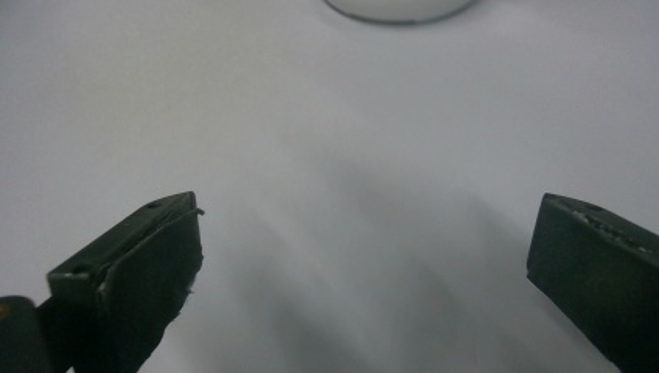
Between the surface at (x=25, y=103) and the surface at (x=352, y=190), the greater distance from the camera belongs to the surface at (x=25, y=103).
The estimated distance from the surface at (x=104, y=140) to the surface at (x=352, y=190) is 5.1 in.
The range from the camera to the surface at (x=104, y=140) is 6.8 in.
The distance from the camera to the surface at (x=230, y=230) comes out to 5.5 in.
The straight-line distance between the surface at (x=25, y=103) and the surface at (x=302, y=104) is 6.3 in.
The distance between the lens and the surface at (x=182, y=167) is 6.3 in.
